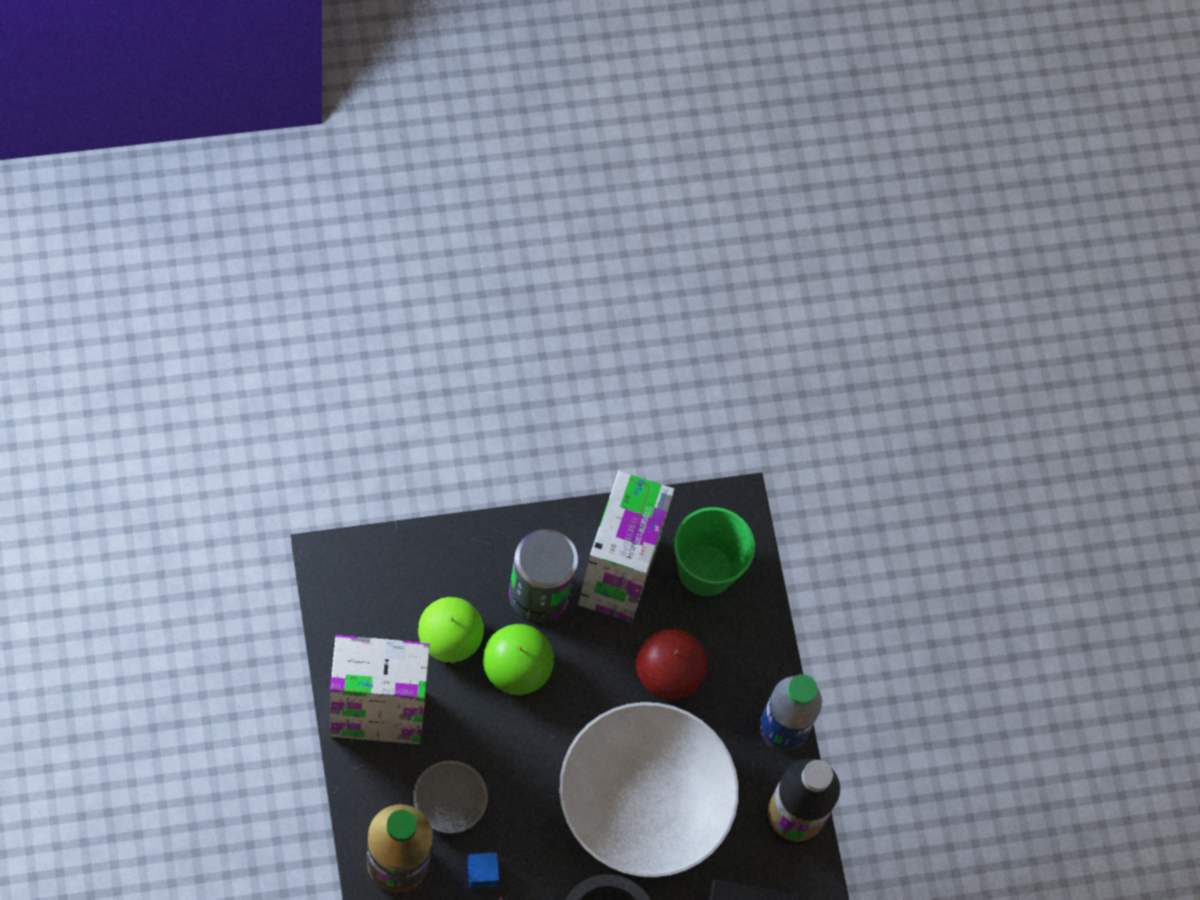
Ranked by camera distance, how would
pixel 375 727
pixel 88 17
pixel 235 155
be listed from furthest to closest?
pixel 235 155 > pixel 88 17 > pixel 375 727

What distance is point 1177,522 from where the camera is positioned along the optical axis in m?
4.209

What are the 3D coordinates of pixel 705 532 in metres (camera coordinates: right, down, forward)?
(0.115, 0.090, 3.342)

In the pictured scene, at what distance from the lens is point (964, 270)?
432.5 centimetres

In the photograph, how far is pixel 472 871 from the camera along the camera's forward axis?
10.444 feet

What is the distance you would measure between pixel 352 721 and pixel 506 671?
6.74 inches

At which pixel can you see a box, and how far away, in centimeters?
(378,689), 310.4 centimeters

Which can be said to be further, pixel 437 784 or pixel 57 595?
pixel 57 595

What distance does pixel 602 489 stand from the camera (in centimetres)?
415.6

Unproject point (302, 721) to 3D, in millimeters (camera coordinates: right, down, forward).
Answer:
(-389, 355, 4000)

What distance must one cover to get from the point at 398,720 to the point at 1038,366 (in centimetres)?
142.7

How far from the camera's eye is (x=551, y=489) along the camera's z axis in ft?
13.613

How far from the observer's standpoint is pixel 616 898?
3213mm

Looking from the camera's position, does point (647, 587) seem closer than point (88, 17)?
Yes

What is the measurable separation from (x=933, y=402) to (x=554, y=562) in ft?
3.810

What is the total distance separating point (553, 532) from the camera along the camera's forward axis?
127.20 inches

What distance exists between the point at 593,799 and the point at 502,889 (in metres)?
0.136

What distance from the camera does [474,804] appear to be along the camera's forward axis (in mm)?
3233
